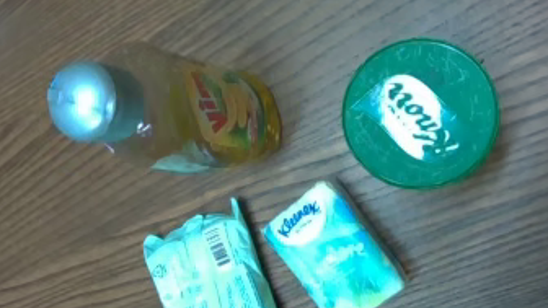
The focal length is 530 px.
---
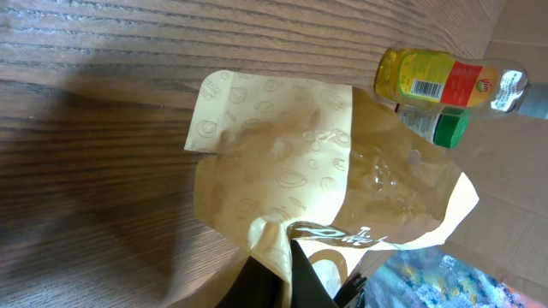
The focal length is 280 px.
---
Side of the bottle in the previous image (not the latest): left.
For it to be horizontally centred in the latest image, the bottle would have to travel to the left.
